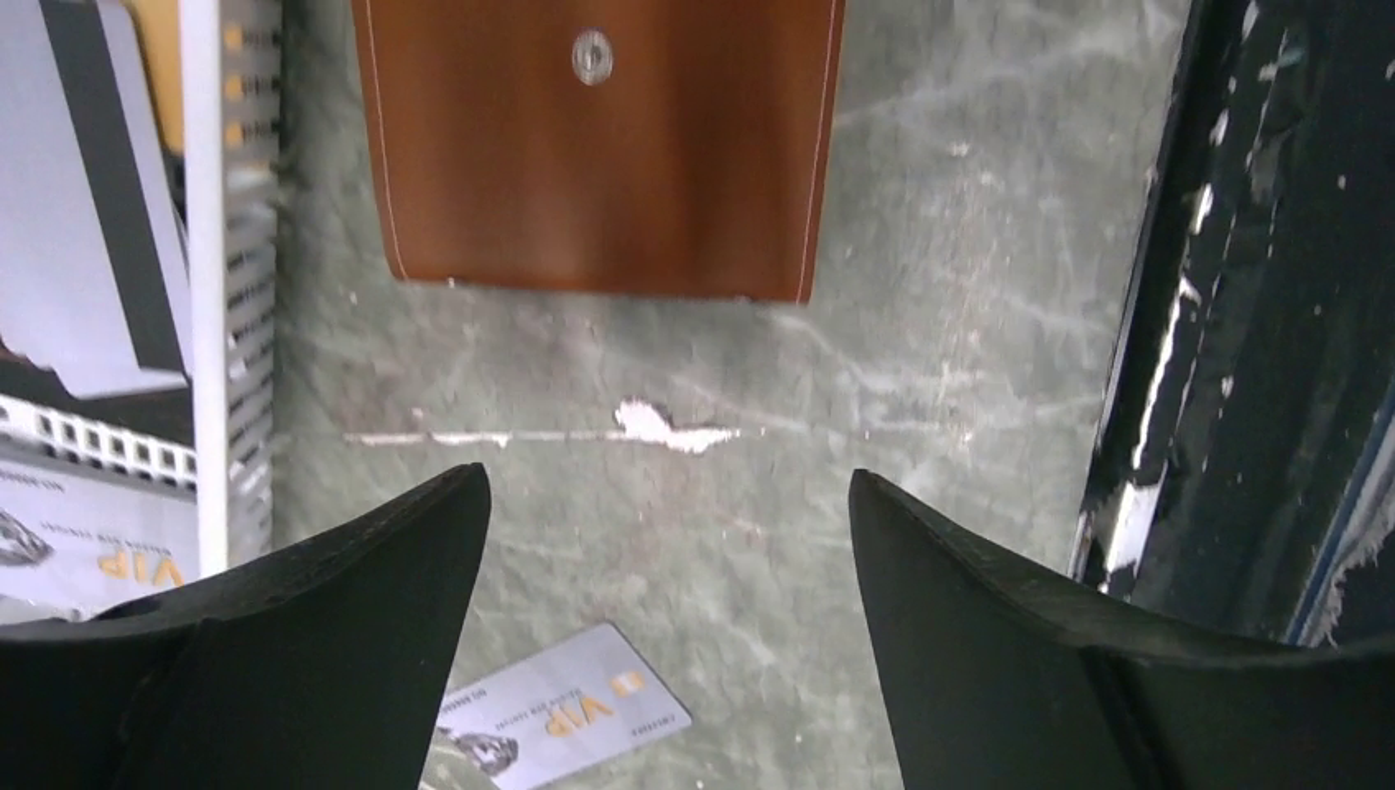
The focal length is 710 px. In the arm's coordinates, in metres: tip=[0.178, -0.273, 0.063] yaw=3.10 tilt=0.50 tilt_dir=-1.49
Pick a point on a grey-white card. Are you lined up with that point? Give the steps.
Grey-white card: at (568, 708)
Where the gripper would land: (687, 389)
Error right in the picture: about -0.042 m
Error up in the picture: about -0.126 m
Picture right, in the arm's axes = (cos(yaw), sin(yaw)) = (cos(3.10), sin(3.10)) = (-0.999, 0.042)
Picture up, in the arm's axes = (-sin(yaw), cos(yaw)) = (-0.042, -0.999)
Move = error right * picture right + error up * picture up = -0.042 * (-0.999, 0.042) + (-0.126) * (-0.042, -0.999) = (0.047, 0.124) m
Goal = tip + move = (0.178, -0.273) + (0.047, 0.124) = (0.225, -0.149) m
Length of the move = sqrt(0.047^2 + 0.124^2) = 0.133 m
Lined up (within 0.02 m)? 0.133 >= 0.02, so no
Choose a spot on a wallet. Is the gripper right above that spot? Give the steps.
Wallet: at (597, 130)
Where the gripper would land: (687, 389)
Error right in the picture: about -0.019 m
Error up in the picture: about 0.067 m
Picture right, in the arm's axes = (cos(yaw), sin(yaw)) = (cos(3.10), sin(3.10)) = (-0.999, 0.042)
Picture up, in the arm's axes = (-sin(yaw), cos(yaw)) = (-0.042, -0.999)
Move = error right * picture right + error up * picture up = -0.019 * (-0.999, 0.042) + 0.067 * (-0.042, -0.999) = (0.016, -0.068) m
Goal = tip + move = (0.178, -0.273) + (0.016, -0.068) = (0.194, -0.341) m
Length of the move = sqrt(0.016^2 + (-0.068)^2) = 0.070 m
Lined up (within 0.02 m)? 0.070 >= 0.02, so no
